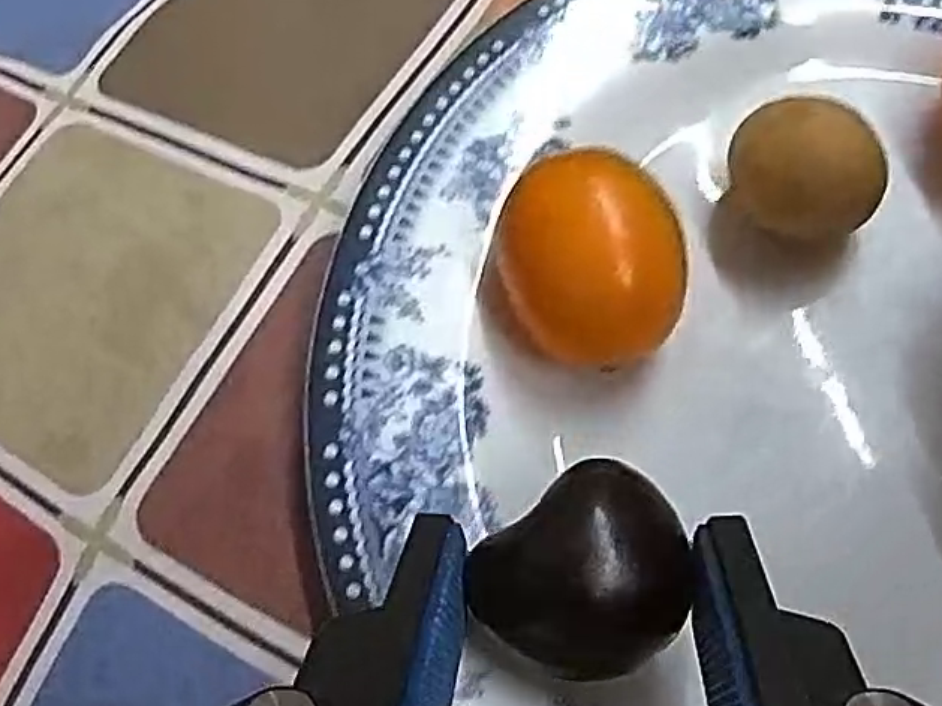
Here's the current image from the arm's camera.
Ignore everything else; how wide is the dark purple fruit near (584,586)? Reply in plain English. To fit around the dark purple fruit near (584,586), the fingers should spread 2.7 centimeters.
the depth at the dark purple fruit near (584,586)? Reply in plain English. Relative to the camera, the dark purple fruit near (584,586) sits at a depth of 10.8 centimeters.
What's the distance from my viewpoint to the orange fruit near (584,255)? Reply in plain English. The distance from the camera to the orange fruit near (584,255) comes out to 13.7 centimeters.
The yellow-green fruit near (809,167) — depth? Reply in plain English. The camera sees the yellow-green fruit near (809,167) at a depth of 15.2 centimeters.
